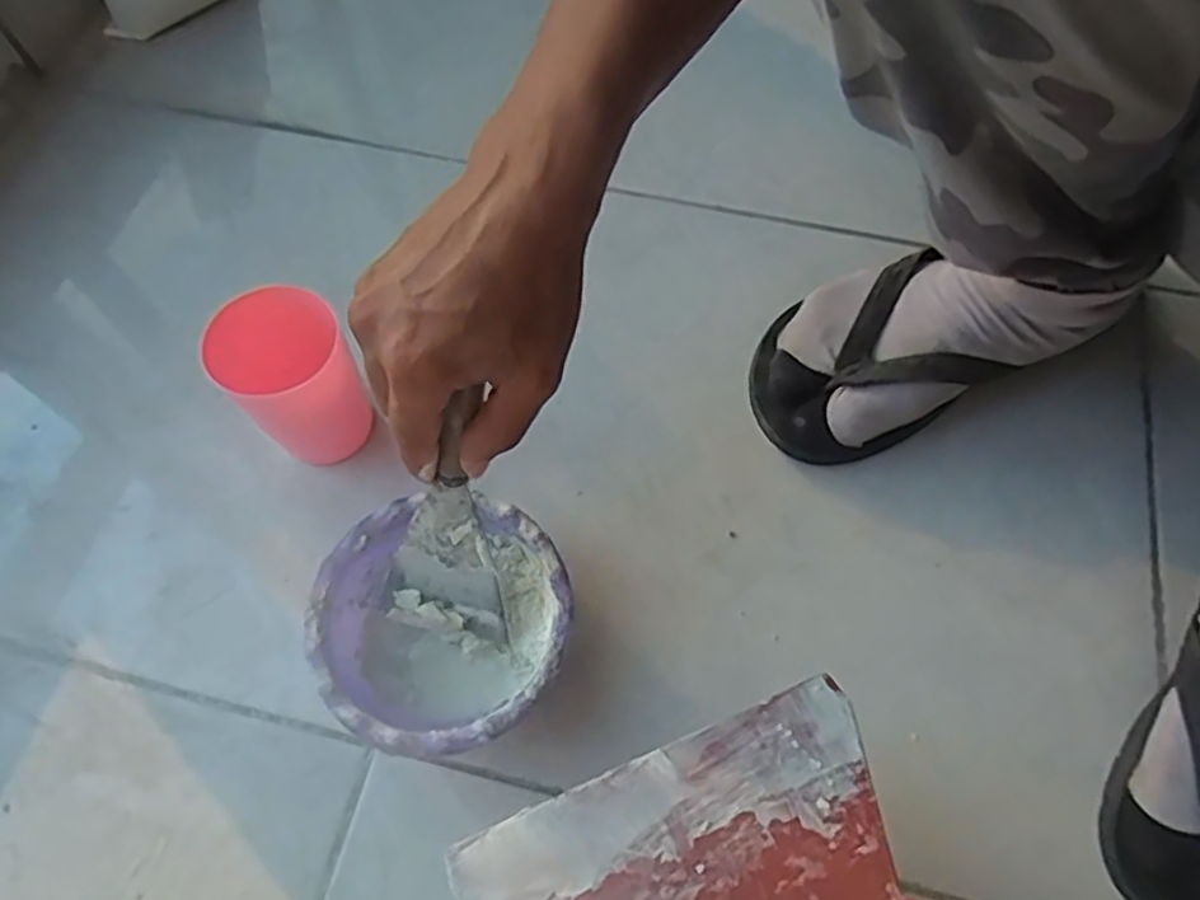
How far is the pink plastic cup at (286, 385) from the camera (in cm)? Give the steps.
Edges: (226, 303), (367, 441)
Actual span ~ 11.3 cm
Span in pixels = sqrt((367 - 226)**2 + (441 - 303)**2) = 197 px
Focal length ~ 800 px
Distance from the camera = focal length * actual span / span in pixels = 800 * 11.3 / 197 = 45.9 cm
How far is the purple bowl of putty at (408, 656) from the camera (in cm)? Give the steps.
Edges: (306, 619), (572, 619)
Actual span ~ 13.9 cm
Span in pixels = 572 - 306 = 266 px
Distance from the camera = focal length * actual span / span in pixels = 800 * 13.9 / 266 = 41.8 cm
